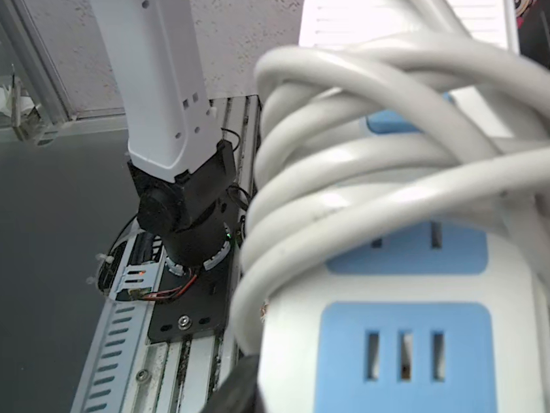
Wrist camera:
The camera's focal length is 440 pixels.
**Find the depth of pixel (428, 16). [millimetres]**
78

**What's the camera depth reading for pixel (18, 278)? [millimetres]**
597

**What's the distance between pixel (76, 25) and pixel (125, 243)? [millimetres]**
322

**How much distance separates the camera from pixel (76, 25)? [millimetres]**
714

**Which is nearer in depth, pixel (160, 1) or pixel (418, 8)?**
pixel (418, 8)

**How much distance lies between pixel (160, 1) and pixel (152, 83), point to point? [millimetres]**
60

**Which is nearest the camera out of pixel (125, 243) and pixel (152, 83)?**
pixel (152, 83)

